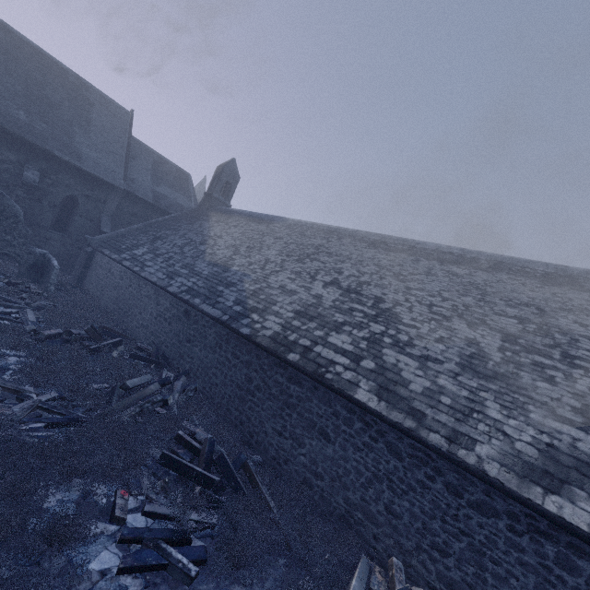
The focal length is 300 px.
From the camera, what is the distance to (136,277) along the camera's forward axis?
14.5m

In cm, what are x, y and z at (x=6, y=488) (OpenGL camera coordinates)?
(-437, -293, -448)

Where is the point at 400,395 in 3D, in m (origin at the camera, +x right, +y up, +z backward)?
(2.35, -2.25, -6.57)

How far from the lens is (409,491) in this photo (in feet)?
18.9

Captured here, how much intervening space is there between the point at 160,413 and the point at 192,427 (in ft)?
2.96

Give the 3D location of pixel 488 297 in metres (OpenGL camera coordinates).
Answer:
(6.30, -0.08, -9.62)

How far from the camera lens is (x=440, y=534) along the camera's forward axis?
5336 millimetres

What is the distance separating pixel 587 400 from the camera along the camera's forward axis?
6.02 m

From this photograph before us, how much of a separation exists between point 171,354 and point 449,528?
978 centimetres

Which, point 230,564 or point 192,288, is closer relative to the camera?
point 230,564

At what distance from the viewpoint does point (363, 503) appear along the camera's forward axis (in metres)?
6.18

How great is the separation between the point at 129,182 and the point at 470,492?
2521 cm

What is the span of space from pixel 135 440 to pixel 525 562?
7363mm

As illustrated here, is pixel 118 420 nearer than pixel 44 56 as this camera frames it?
Yes

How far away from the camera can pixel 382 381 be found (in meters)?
6.97

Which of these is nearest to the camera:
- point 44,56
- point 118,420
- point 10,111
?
point 118,420

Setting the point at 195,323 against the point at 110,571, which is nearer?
the point at 110,571

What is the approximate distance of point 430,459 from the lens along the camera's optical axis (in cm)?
571

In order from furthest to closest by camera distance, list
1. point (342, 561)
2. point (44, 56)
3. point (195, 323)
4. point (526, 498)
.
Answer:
point (44, 56) > point (195, 323) > point (342, 561) > point (526, 498)

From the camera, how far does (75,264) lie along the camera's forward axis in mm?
20047

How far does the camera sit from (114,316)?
47.6 ft

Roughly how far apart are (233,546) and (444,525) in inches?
147

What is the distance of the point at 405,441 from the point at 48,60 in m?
28.9
